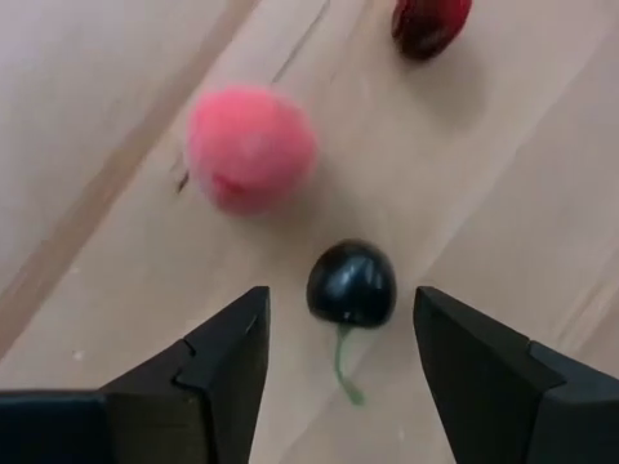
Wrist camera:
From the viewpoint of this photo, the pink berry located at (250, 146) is 9 cm away.
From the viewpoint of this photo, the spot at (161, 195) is 12 cm away.
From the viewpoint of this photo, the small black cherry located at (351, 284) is 11 cm away.
